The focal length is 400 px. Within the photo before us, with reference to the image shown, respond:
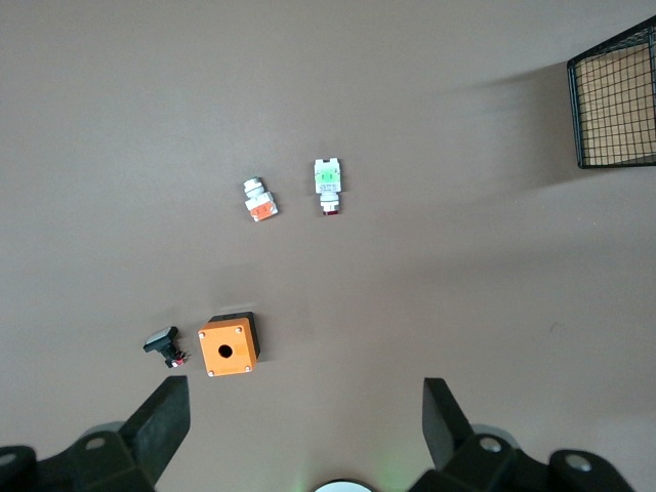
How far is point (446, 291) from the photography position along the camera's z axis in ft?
2.094

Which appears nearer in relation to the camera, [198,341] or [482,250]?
[482,250]

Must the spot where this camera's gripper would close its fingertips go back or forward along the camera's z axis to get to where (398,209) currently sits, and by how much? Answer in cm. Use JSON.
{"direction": "forward", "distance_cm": 45.2}

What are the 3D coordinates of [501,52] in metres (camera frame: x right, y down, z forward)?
(0.246, -0.286, 0.569)

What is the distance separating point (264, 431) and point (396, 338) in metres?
0.286

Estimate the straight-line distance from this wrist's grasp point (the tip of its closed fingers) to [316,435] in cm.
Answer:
59.3

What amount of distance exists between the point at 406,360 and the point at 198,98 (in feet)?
1.737

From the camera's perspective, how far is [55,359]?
0.685m

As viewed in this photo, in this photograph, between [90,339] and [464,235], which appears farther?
[90,339]

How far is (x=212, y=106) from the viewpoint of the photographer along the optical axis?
597 mm

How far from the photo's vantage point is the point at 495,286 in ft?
2.079

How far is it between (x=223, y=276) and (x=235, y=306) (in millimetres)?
55

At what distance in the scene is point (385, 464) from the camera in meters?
0.702

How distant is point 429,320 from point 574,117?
0.373 meters

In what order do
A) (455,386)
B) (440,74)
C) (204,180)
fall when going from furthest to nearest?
(455,386)
(204,180)
(440,74)

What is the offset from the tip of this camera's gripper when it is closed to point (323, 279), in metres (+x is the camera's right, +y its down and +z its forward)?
(-0.002, -0.016, 0.478)

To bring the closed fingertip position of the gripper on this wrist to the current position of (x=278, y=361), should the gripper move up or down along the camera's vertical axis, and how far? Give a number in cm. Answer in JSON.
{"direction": "down", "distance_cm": 12.5}

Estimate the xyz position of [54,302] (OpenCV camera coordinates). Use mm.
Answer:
(-467, 89, 665)

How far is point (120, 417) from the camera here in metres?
0.703

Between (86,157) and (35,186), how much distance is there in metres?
0.099

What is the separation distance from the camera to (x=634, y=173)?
593 mm

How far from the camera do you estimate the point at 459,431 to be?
115mm

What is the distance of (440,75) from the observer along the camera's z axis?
578 millimetres

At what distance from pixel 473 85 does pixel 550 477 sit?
0.587 m

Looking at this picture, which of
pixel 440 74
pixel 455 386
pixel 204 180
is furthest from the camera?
pixel 455 386

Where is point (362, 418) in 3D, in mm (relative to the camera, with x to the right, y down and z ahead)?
(54, 292, 686)
